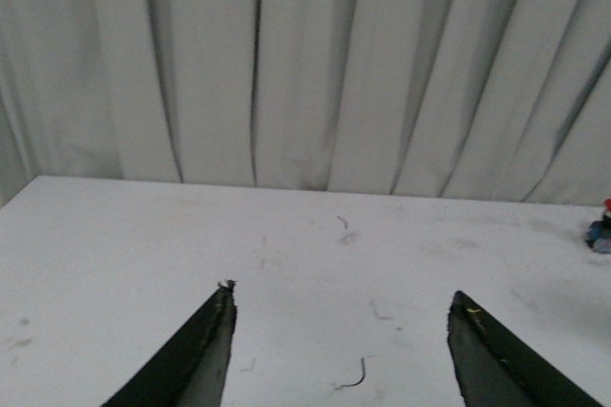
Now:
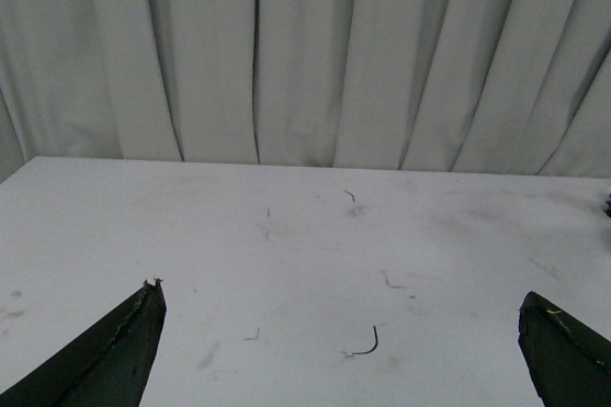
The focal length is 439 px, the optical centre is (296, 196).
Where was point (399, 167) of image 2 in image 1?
[391, 192]
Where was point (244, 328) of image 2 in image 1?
[240, 359]
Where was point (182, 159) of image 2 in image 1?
[181, 181]
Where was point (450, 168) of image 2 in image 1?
[440, 194]
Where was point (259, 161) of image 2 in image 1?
[256, 184]
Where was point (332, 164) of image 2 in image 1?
[327, 187]
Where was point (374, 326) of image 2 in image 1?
[362, 358]
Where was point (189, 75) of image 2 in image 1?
[190, 103]
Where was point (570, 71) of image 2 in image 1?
[556, 109]
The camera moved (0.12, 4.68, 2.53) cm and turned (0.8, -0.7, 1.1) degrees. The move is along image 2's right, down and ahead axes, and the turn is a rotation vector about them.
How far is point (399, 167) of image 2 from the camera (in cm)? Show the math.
Match in image 1: (391, 192)
Lens distortion: small
Corrected for the turn = (391, 192) rotated by (-0.8, 0.7, -1.1) degrees = (397, 196)
Shift in y = 196 - 167 = 29 px
Pixels from centre = 196 - 196 = 0 px
Depth = (focal length * move down - pixels from centre * move ahead) / shift = (439 * 4.68 - 0 * 2.53) / 29 = (2054.52 - 0) / 29 = 2054.52 / 29 = 70.8 cm
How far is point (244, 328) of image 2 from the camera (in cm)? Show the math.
Match in image 1: (240, 359)
Lens distortion: small
Corrected for the turn = (240, 359) rotated by (-0.8, 0.7, -1.1) degrees = (248, 367)
Shift in y = 367 - 328 = 39 px
Pixels from centre = 367 - 196 = 171 px
Depth = (focal length * move down - pixels from centre * move ahead) / shift = (439 * 4.68 - 171 * 2.53) / 39 = (2054.52 - 432.63) / 39 = 1621.89 / 39 = 41.6 cm
